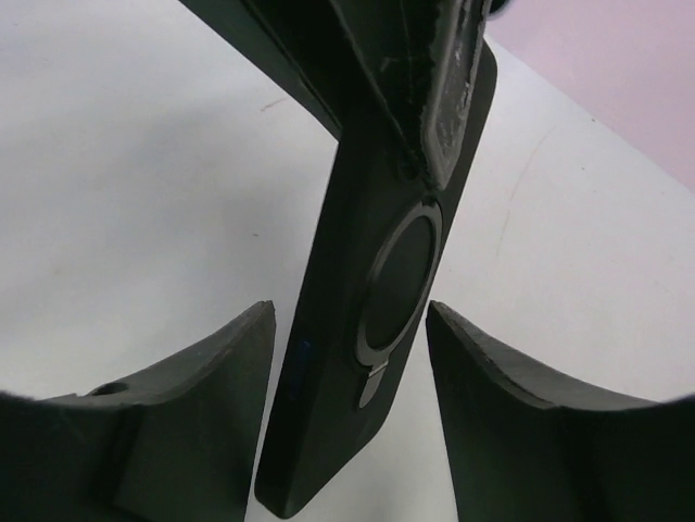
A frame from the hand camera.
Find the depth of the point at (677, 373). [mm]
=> 327
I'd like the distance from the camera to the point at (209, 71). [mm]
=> 323
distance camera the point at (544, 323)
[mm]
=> 305
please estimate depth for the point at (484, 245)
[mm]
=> 329
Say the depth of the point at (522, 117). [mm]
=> 473
